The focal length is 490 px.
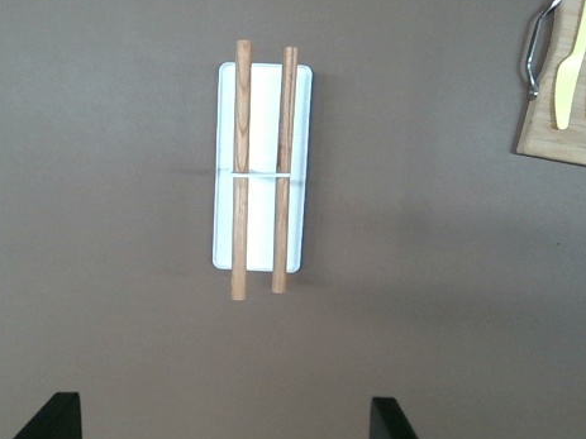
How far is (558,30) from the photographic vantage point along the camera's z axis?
1.850 ft

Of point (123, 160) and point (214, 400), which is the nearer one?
point (123, 160)

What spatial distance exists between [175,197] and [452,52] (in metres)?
0.361

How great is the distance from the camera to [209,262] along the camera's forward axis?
1.961 feet

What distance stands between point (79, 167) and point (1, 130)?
0.102 metres

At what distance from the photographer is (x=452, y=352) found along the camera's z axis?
622mm

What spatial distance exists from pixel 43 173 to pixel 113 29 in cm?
19.0

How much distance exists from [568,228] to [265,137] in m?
0.377

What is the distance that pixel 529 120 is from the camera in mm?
577

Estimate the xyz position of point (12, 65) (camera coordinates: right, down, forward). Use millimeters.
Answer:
(-330, -182, 557)

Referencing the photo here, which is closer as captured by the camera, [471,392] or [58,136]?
[58,136]

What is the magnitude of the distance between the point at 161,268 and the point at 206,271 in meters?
0.057

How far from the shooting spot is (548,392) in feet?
2.079

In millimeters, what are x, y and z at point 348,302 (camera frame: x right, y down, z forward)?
(68, 104, 610)

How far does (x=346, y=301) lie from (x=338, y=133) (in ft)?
0.670

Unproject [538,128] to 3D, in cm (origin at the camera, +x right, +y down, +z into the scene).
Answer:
(27.5, -10.2, 57.5)

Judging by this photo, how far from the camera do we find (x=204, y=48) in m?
0.563

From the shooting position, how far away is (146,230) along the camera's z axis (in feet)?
1.933

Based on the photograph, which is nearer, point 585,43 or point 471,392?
point 585,43

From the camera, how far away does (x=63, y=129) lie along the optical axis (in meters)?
0.569

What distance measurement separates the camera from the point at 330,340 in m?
0.615
